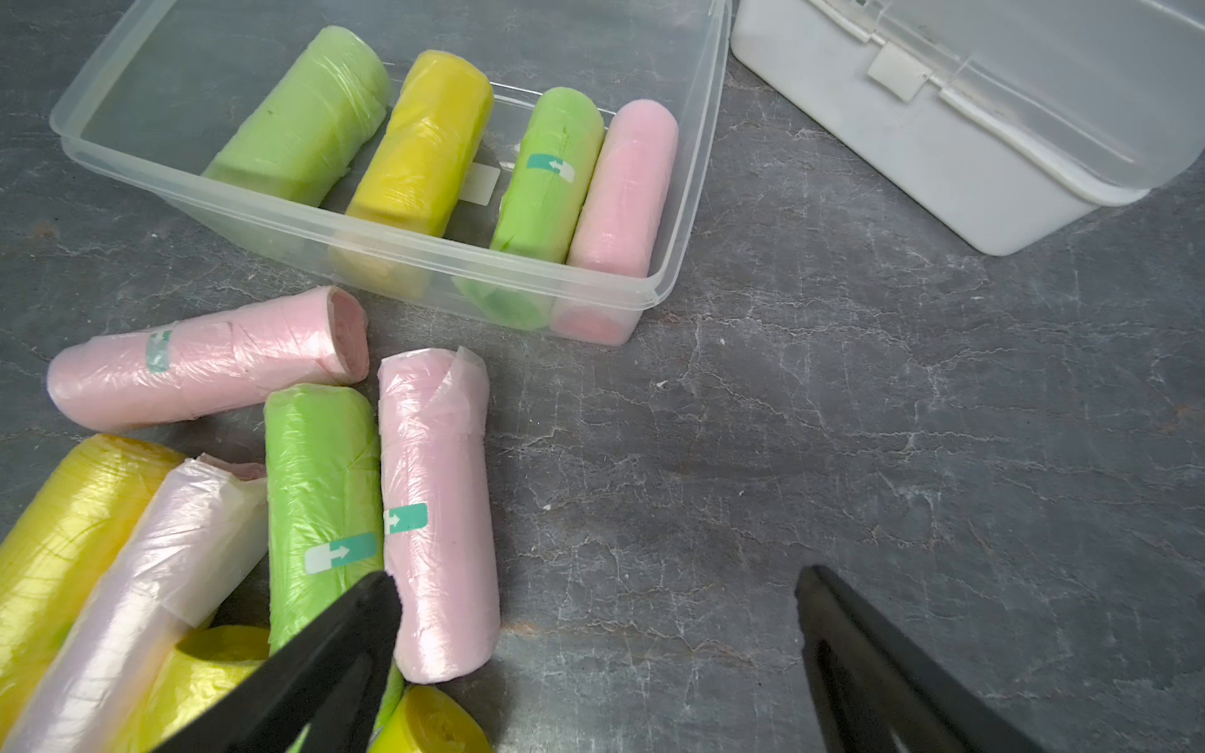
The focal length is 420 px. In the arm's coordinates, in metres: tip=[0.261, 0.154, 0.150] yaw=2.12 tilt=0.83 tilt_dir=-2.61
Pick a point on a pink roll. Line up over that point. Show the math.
Pink roll: at (207, 364)
Spot straight below the gripper: (590, 567)
Error right in the picture ~ -0.194 m
Error up in the picture ~ 0.087 m
Picture right, in the arm's axes = (cos(yaw), sin(yaw)) = (cos(2.12), sin(2.12)) = (-0.522, 0.853)
Picture up, in the arm's axes = (-sin(yaw), cos(yaw)) = (-0.853, -0.522)
Move = error right * picture right + error up * picture up = -0.194 * (-0.522, 0.853) + 0.087 * (-0.853, -0.522) = (0.027, -0.211) m
Target = tip + move = (0.261, 0.154) + (0.027, -0.211) = (0.288, -0.057) m
Length of the move = sqrt(0.027**2 + (-0.211)**2) = 0.213 m
Lined up already (within 0.02 m)? 0.213 >= 0.02, so no
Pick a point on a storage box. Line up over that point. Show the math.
Storage box: at (621, 64)
Spot straight below the gripper: (590, 567)
Error right in the picture ~ 0.022 m
Error up in the picture ~ 0.346 m
Picture right, in the arm's axes = (cos(yaw), sin(yaw)) = (cos(2.12), sin(2.12)) = (-0.522, 0.853)
Picture up, in the arm's axes = (-sin(yaw), cos(yaw)) = (-0.853, -0.522)
Move = error right * picture right + error up * picture up = 0.022 * (-0.522, 0.853) + 0.346 * (-0.853, -0.522) = (-0.307, -0.162) m
Target = tip + move = (0.261, 0.154) + (-0.307, -0.162) = (-0.046, -0.008) m
Length of the move = sqrt((-0.307)**2 + (-0.162)**2) = 0.347 m
Lined up already (within 0.02 m)? 0.347 >= 0.02, so no
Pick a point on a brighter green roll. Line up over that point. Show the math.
Brighter green roll: at (320, 427)
Spot straight below the gripper: (590, 567)
Error right in the picture ~ -0.131 m
Error up in the picture ~ 0.059 m
Picture right, in the arm's axes = (cos(yaw), sin(yaw)) = (cos(2.12), sin(2.12)) = (-0.522, 0.853)
Picture up, in the arm's axes = (-sin(yaw), cos(yaw)) = (-0.853, -0.522)
Move = error right * picture right + error up * picture up = -0.131 * (-0.522, 0.853) + 0.059 * (-0.853, -0.522) = (0.018, -0.143) m
Target = tip + move = (0.261, 0.154) + (0.018, -0.143) = (0.279, 0.011) m
Length of the move = sqrt(0.018**2 + (-0.143)**2) = 0.144 m
Lined up already (within 0.02 m)? 0.144 >= 0.02, so no
